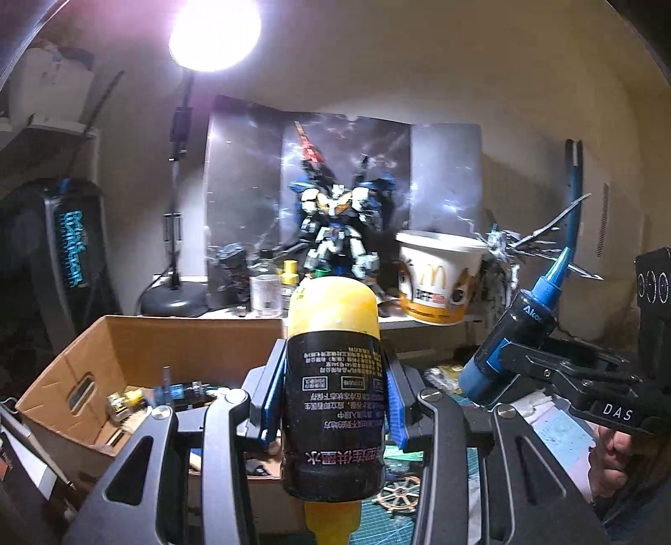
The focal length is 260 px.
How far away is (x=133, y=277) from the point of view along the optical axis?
46.2 cm

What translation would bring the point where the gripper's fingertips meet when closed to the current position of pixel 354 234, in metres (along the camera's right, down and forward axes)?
(0.033, -0.112, 0.291)

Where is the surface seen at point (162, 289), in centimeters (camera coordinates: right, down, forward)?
(-32.2, 1.4, 40.9)

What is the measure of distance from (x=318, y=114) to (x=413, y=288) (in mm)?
399

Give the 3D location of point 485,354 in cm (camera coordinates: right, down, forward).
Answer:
(10.6, 5.2, 15.6)

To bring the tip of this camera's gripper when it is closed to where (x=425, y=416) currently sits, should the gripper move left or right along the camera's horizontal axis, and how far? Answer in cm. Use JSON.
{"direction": "right", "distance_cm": 3.0}

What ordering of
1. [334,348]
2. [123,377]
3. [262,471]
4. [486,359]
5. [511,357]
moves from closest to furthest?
[334,348]
[511,357]
[486,359]
[262,471]
[123,377]

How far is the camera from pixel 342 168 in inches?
19.49

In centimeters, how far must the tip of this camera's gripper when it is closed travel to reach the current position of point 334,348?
4.3

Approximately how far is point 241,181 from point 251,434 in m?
0.438

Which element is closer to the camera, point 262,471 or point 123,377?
point 262,471

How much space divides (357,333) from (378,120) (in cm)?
54.2

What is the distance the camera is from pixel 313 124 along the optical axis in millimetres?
464

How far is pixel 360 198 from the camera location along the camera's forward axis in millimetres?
396

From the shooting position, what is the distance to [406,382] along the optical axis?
86 mm

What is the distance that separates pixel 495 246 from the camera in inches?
16.58

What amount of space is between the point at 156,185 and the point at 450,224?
634mm

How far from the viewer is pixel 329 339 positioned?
3.58 inches

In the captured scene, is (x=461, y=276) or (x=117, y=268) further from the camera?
(x=117, y=268)

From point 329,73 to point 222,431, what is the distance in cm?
62.4

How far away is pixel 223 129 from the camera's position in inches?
14.37

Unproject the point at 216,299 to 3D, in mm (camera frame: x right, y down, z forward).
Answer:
(-203, 30, 412)

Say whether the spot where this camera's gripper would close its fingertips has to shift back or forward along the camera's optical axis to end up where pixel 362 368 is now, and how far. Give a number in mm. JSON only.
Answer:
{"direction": "back", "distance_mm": 43}

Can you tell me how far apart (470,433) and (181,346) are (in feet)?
1.384

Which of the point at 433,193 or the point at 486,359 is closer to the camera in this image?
the point at 486,359

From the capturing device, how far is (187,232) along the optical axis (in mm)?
474

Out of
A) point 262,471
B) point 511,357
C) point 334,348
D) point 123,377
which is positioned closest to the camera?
point 334,348
